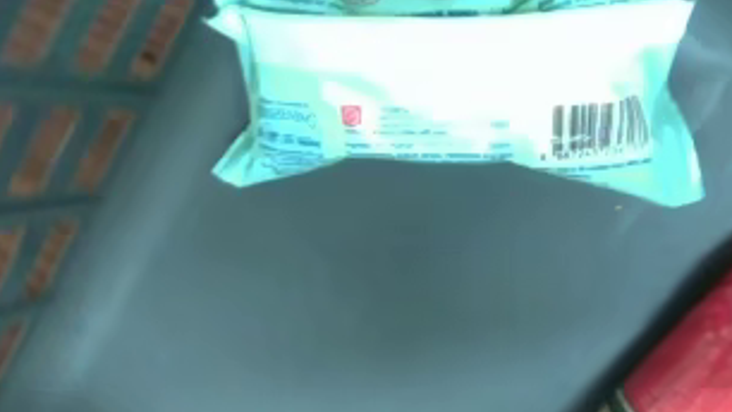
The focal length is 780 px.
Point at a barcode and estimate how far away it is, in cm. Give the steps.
Position in the image: (599, 130)
Opposite edges: (553, 133), (648, 121)
Apparent size = sqrt((648 - 553)^2 + (133 - 121)^2) = 96 px
True size: about 2.3 cm
Depth = focal length * true size / apparent size = 780 * 2.3 / 96 = 18.7 cm
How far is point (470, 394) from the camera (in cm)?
23.2
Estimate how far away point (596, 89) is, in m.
0.179
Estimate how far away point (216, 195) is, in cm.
23.5
